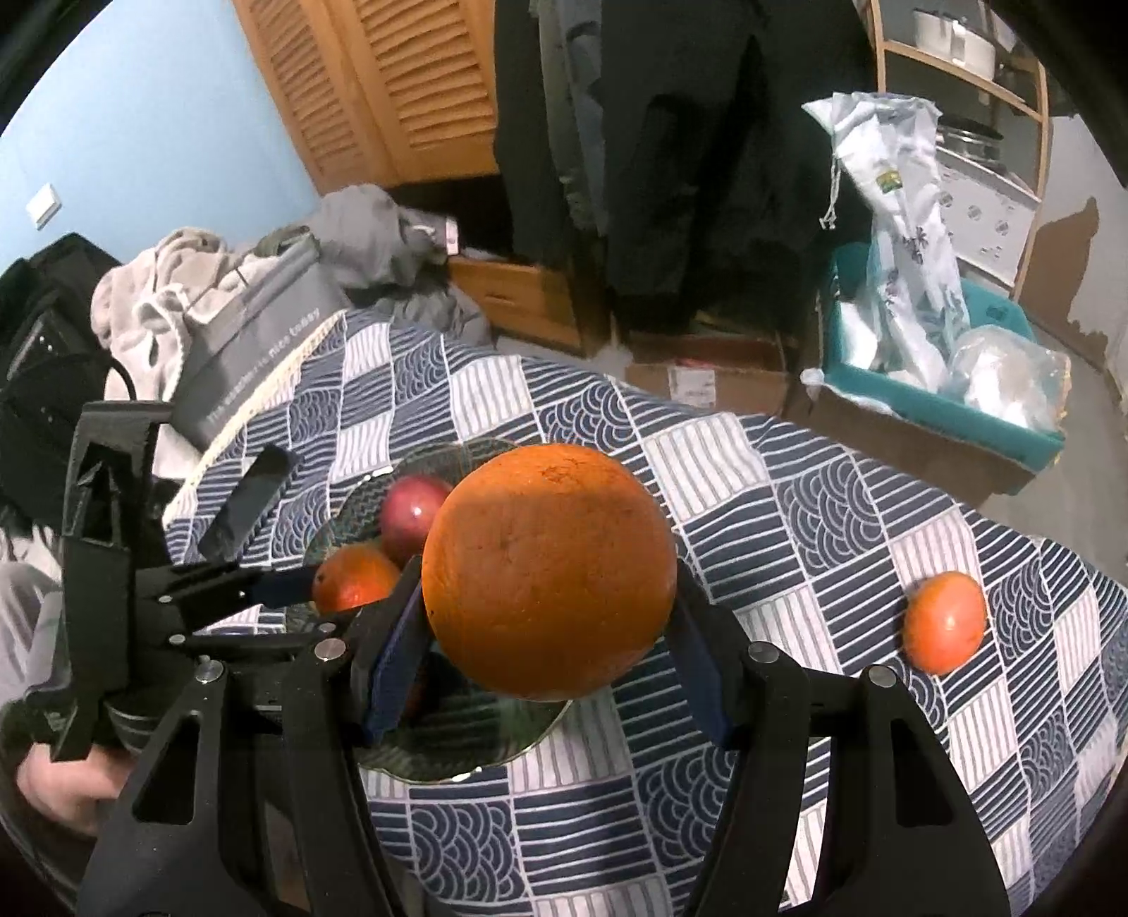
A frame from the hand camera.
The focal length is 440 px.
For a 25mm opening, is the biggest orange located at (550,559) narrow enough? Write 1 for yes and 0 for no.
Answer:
0
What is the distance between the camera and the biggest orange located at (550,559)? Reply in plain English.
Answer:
The depth of the biggest orange located at (550,559) is 81mm.
